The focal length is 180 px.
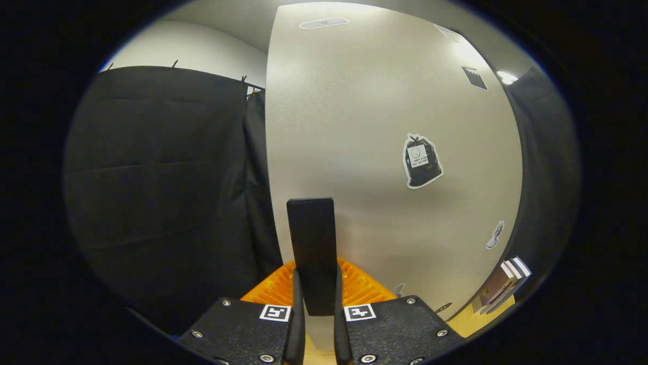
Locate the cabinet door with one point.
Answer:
(372, 146)

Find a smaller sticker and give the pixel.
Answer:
(494, 235)

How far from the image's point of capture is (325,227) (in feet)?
0.41

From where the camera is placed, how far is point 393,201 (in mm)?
162

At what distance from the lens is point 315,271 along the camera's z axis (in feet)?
0.42

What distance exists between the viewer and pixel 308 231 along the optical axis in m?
0.12

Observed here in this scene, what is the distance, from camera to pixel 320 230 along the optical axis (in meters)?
0.13

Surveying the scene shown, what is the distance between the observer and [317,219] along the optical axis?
124 mm

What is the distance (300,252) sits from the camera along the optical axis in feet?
0.41

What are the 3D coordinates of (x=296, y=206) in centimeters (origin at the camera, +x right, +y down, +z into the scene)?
(-1.9, 1.9, 12.2)

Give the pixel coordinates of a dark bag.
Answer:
(422, 161)

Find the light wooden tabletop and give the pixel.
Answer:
(472, 323)

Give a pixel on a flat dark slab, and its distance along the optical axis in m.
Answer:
[311, 243], 0.126 m

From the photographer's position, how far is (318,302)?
5.04 inches
